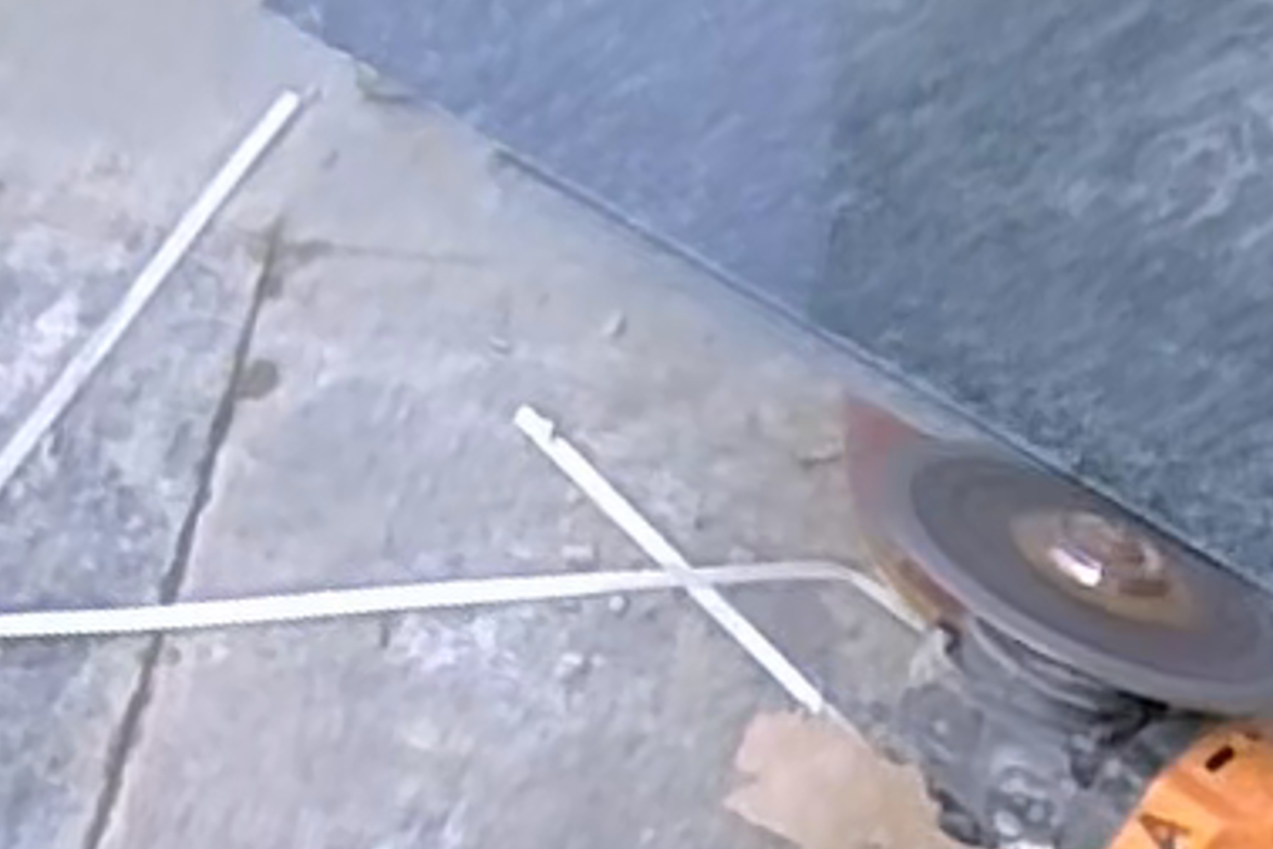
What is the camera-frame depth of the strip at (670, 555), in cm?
87.8
